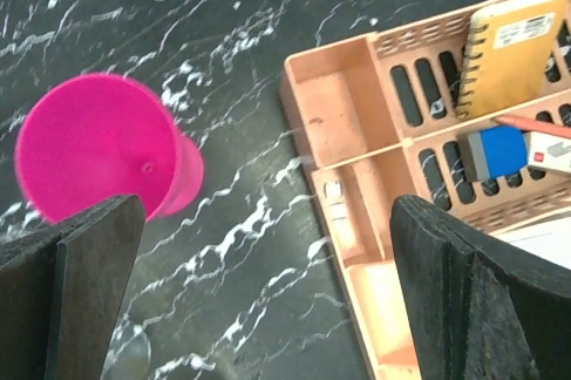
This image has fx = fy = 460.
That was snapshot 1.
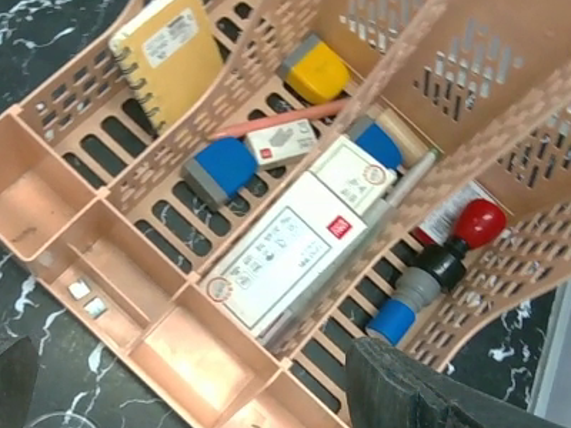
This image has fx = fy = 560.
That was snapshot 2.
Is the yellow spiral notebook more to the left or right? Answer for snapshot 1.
right
